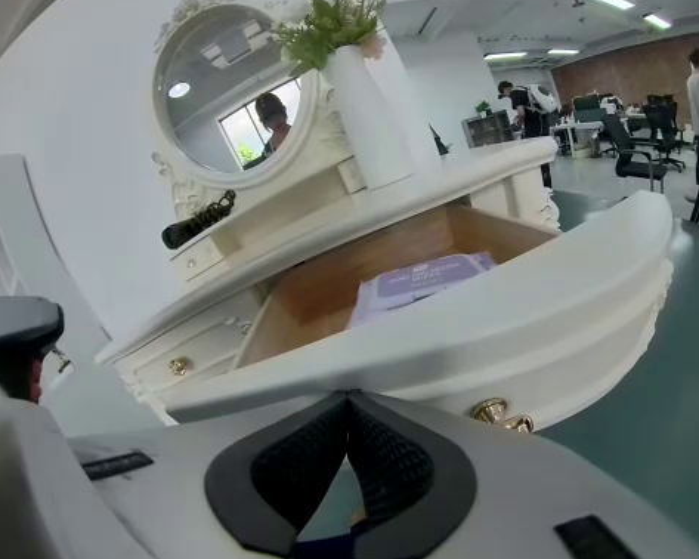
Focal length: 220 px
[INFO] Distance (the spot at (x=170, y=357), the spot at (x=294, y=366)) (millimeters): 371
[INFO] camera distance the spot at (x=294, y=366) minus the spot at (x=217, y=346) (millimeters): -219
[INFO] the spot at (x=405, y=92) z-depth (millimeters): 341
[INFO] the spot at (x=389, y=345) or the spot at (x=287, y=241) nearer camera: spot at (x=389, y=345)
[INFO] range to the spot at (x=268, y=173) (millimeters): 572
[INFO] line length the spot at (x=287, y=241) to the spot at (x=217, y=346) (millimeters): 223
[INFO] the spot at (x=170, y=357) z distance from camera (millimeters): 324
